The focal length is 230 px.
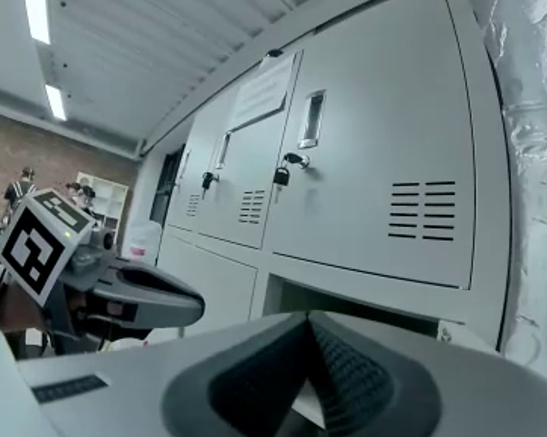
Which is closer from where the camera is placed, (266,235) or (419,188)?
(419,188)

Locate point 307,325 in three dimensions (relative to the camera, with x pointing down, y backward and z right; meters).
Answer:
(0.052, -0.106, 0.015)

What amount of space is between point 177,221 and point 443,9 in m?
0.809

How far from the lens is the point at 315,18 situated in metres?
1.069

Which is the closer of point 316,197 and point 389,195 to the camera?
point 389,195

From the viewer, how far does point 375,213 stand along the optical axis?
0.238 m

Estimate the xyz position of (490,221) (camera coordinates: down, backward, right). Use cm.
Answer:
(0.7, -14.9, 18.9)

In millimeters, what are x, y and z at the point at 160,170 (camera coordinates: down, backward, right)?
(-856, -4026, -2092)

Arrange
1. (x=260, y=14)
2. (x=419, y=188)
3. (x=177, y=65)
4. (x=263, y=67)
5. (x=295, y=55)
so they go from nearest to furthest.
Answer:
(x=419, y=188) < (x=295, y=55) < (x=263, y=67) < (x=260, y=14) < (x=177, y=65)

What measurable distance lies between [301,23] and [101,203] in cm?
444.4

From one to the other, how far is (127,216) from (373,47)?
4774 millimetres

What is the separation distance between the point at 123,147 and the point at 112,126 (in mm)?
437

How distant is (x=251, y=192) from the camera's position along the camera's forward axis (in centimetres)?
42.9

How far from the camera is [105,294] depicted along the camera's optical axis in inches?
6.83

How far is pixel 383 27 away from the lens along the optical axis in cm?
26.4

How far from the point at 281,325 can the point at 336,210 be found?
20.1cm

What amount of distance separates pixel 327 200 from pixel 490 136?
0.663 feet

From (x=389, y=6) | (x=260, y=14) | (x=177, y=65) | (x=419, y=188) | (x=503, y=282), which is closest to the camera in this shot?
(x=503, y=282)

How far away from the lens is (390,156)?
23.4 cm

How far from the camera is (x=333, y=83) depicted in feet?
1.063

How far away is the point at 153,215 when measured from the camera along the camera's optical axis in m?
3.927

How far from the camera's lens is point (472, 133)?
0.547 feet

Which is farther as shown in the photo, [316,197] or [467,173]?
[316,197]
